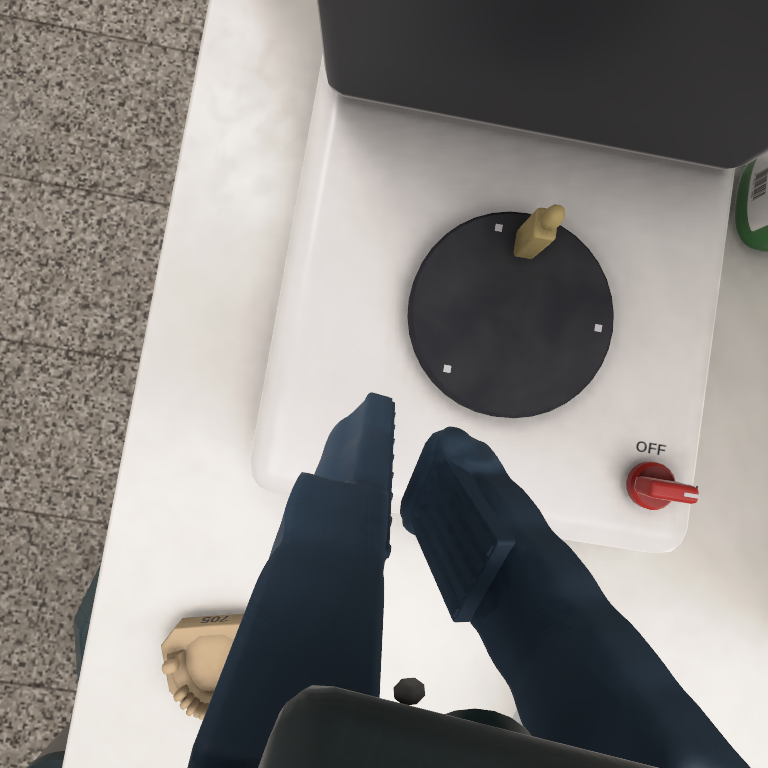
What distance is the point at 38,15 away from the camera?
1234 mm

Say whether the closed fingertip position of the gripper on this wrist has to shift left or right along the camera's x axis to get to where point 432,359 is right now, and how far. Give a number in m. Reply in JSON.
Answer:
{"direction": "right", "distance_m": 0.028}

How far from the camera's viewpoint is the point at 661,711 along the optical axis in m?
0.069

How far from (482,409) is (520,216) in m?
0.114

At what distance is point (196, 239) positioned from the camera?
1.103ft

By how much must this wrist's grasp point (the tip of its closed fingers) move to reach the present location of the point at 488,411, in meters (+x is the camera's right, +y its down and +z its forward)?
(0.059, -0.004, 0.097)

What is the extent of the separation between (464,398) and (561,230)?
0.113 m

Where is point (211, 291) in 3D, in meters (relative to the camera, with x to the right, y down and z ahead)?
(-0.132, -0.071, 0.335)

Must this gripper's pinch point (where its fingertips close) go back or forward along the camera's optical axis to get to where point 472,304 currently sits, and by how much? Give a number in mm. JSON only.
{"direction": "forward", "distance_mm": 99}

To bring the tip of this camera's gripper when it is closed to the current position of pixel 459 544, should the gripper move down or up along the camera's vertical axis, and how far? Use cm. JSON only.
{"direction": "down", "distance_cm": 2.1}

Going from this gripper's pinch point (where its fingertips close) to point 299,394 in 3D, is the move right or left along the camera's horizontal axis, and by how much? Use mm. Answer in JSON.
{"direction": "left", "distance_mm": 49}

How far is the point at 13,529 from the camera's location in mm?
1179

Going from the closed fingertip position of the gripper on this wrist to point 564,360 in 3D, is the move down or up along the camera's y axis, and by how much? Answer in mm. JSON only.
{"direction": "up", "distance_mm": 33}

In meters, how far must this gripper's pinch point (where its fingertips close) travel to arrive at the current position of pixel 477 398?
0.111

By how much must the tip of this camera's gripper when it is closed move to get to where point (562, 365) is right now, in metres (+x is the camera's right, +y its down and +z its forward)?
(0.102, -0.030, 0.100)

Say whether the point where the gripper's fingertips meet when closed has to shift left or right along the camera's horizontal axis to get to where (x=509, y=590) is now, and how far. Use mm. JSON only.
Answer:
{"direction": "right", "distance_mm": 28}

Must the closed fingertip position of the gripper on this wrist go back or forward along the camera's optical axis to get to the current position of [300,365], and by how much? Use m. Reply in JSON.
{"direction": "forward", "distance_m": 0.107}

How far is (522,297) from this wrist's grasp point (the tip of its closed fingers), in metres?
0.146

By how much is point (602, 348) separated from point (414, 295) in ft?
0.369

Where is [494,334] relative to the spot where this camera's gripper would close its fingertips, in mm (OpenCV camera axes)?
(63, -47, 99)
